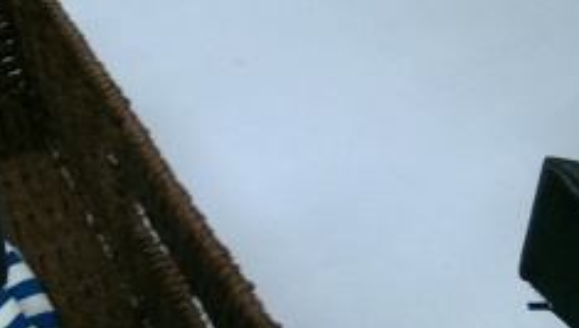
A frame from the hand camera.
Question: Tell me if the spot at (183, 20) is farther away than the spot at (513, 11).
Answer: No

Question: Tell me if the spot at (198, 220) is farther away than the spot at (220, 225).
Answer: No

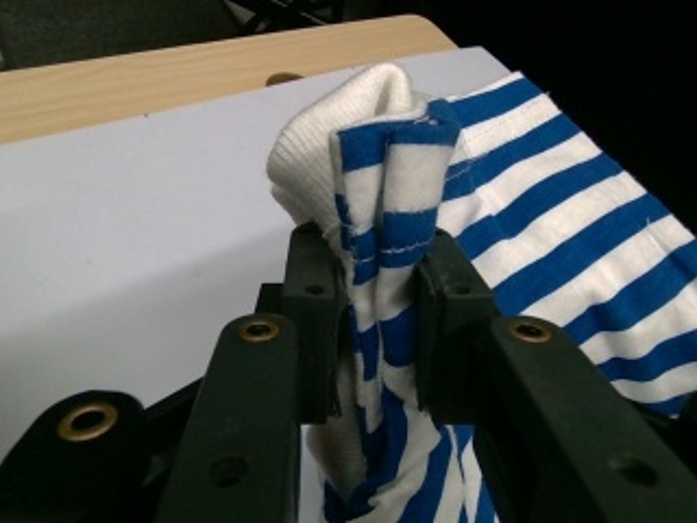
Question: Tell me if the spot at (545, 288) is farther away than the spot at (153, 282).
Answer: No

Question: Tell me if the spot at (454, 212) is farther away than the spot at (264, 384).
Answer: Yes

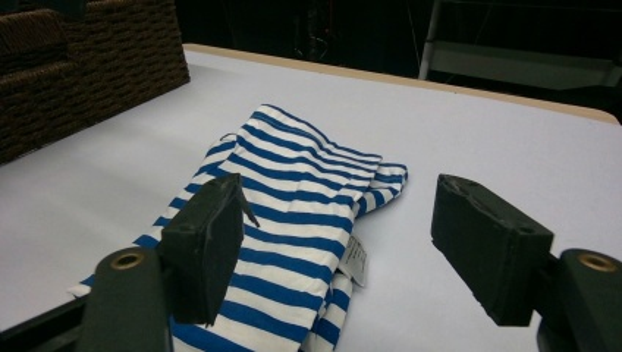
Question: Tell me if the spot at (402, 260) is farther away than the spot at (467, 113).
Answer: No

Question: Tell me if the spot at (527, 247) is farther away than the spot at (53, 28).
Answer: No

